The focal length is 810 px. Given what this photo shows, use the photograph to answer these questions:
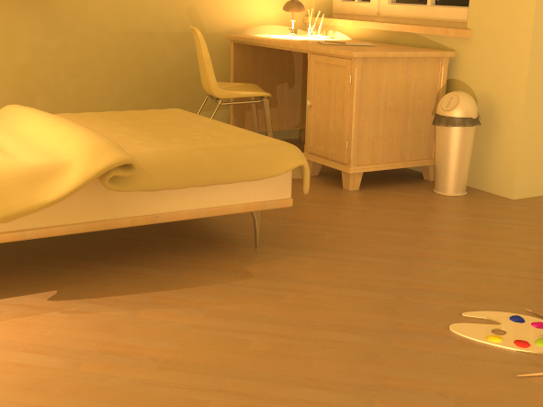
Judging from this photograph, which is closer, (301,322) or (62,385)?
(62,385)

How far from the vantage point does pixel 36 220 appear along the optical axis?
274 centimetres

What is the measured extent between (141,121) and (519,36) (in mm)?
1927

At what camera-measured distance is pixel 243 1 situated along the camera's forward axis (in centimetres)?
537

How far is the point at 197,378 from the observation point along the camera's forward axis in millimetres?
2151

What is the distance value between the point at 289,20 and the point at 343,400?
3941 mm

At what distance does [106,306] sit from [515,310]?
4.42 ft

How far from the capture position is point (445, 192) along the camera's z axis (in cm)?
426

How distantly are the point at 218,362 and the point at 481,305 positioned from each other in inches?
38.5

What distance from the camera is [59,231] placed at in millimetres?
2788

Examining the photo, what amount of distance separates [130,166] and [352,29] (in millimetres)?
2855

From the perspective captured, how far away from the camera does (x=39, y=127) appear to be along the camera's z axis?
3.16 meters

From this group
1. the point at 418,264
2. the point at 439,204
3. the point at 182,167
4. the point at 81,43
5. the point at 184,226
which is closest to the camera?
the point at 182,167

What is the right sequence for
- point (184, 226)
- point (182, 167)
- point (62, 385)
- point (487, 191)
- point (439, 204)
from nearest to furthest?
point (62, 385) < point (182, 167) < point (184, 226) < point (439, 204) < point (487, 191)

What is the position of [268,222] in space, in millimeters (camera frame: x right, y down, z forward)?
(-11, 87, 3649)

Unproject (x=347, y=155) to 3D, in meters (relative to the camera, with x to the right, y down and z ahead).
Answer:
(0.40, -0.25, 4.27)

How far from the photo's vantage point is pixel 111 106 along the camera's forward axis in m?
5.08

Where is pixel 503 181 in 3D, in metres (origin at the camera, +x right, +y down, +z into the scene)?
(1.22, -0.12, 4.25)

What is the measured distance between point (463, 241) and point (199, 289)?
4.11 feet

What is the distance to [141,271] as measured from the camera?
2974mm

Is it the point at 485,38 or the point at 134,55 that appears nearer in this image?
the point at 485,38

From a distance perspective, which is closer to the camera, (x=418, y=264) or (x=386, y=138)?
(x=418, y=264)

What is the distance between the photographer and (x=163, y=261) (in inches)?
122
